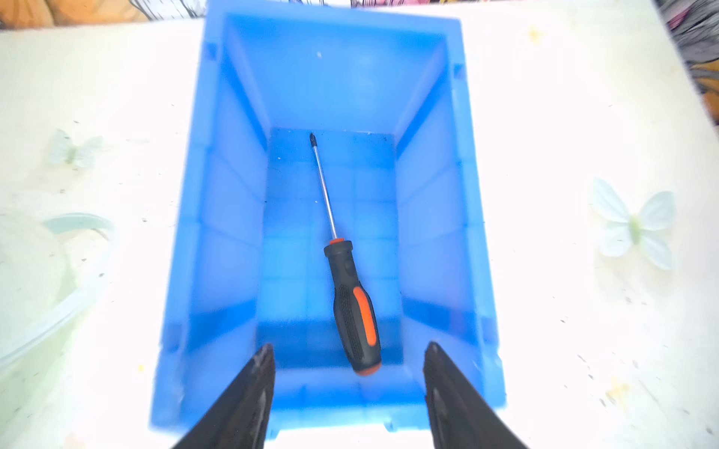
How far forward must the end effector still travel before its fingertips come level with the screwdriver located at (352, 307)? Use cm. Number only.
Answer: 8.6
Is the gripper pointing at the screwdriver located at (352, 307) tightly enough, meaning within 2.5 centimetres? Yes or no?
Answer: no
